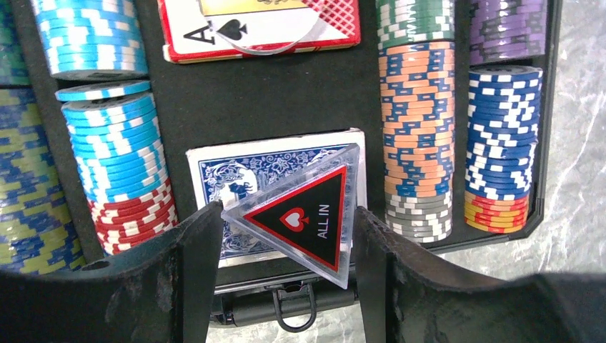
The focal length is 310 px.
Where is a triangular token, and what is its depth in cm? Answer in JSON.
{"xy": [295, 214], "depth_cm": 14.3}
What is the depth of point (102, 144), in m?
0.135
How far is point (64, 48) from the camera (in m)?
0.124
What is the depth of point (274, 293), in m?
0.212
